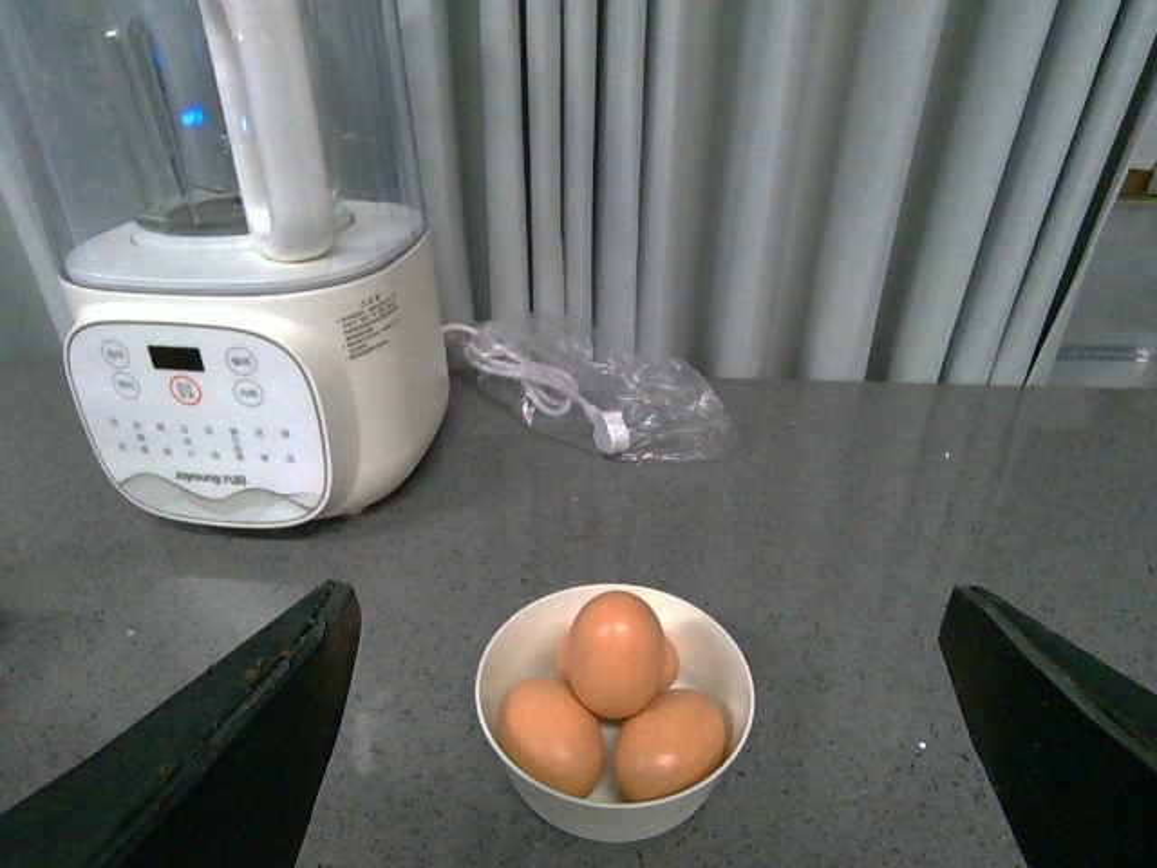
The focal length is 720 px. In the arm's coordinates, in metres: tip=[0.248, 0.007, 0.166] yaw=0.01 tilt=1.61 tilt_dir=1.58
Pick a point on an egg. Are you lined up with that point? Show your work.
Egg: at (615, 653)
Going straight down, the gripper lands: below the image
Gap right in the image ≈ 0.003 m
Gap up in the image ≈ 0.140 m
Image right, in the arm's axes = (cos(yaw), sin(yaw)) = (cos(0.01), sin(0.01)) = (1.000, 0.010)
Image up, in the arm's axes = (-sin(yaw), cos(yaw)) = (-0.010, 1.000)
Move = gap right · image right + gap up · image up = 0.003 · (1.000, 0.010) + 0.140 · (-0.010, 1.000) = (0.002, 0.140) m
New position = tip + move = (0.248, 0.007) + (0.002, 0.140) = (0.250, 0.147) m
Length of the move = √(0.002² + 0.140²) = 0.140 m
Lined up (within 0.02 m)? 0.140 ≥ 0.02, so no
